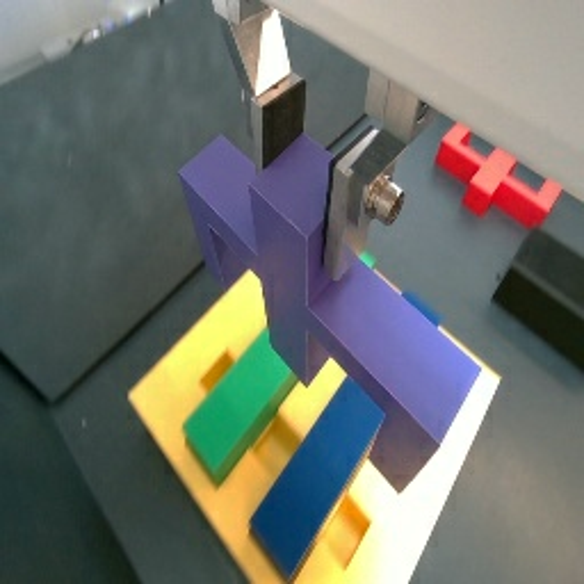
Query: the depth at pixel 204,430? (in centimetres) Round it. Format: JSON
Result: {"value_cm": 26}
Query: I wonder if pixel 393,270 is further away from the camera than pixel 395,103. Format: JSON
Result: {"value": true}
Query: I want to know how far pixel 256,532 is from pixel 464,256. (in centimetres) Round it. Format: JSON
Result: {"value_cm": 36}
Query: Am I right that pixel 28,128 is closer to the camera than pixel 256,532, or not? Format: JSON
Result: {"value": false}
